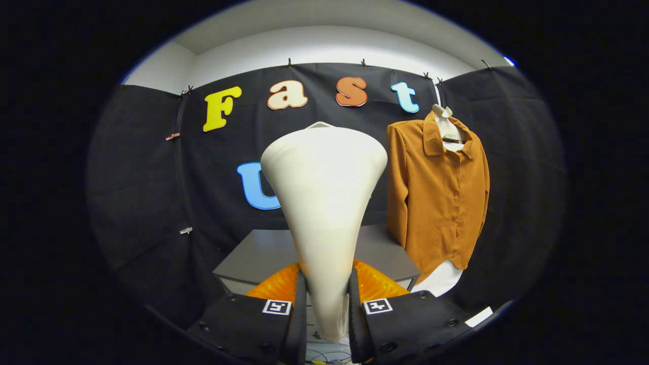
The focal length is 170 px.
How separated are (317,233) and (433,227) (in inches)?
18.44

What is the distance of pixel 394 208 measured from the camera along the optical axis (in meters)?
0.456

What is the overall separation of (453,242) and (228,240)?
49.04 inches

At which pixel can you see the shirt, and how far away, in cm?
(439,197), 41.5 cm

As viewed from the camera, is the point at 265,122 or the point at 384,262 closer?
the point at 384,262

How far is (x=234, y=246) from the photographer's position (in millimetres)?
955

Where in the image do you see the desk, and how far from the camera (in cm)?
[264,259], 40.7 cm

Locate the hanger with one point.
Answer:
(446, 124)

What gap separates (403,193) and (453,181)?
0.189 metres

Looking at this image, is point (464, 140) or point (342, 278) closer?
point (342, 278)

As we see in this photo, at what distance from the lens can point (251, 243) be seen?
50.0 centimetres

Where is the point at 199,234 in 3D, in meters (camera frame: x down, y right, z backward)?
(0.377, -0.931, -0.880)

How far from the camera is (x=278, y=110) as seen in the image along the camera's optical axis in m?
0.831

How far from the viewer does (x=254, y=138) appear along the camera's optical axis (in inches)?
33.09

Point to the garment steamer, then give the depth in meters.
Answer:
(324, 203), 0.099 meters

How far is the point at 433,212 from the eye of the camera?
41.7 cm

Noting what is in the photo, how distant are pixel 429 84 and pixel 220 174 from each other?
69.14 inches

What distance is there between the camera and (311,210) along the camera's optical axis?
100mm

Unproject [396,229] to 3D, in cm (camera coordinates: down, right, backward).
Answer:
(14.0, 20.6, -45.6)

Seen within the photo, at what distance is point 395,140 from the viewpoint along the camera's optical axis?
0.419 m

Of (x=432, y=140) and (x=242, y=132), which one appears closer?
(x=432, y=140)
